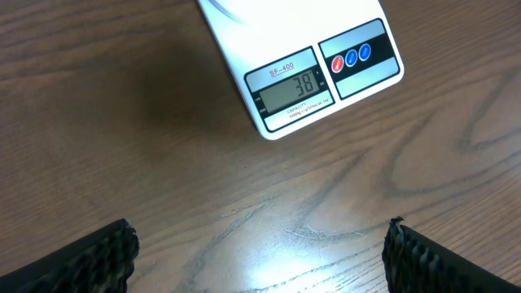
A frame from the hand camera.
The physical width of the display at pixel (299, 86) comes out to 1.9 cm.
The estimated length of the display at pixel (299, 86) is 5.1 cm.
